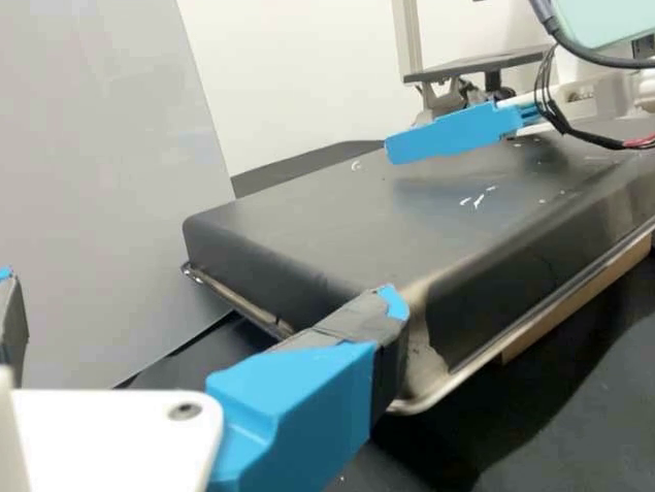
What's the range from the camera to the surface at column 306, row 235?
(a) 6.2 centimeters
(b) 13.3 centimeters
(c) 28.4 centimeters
(c)
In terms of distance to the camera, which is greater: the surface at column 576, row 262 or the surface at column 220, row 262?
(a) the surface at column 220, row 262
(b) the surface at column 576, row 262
(a)
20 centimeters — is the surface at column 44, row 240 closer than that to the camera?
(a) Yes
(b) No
(b)
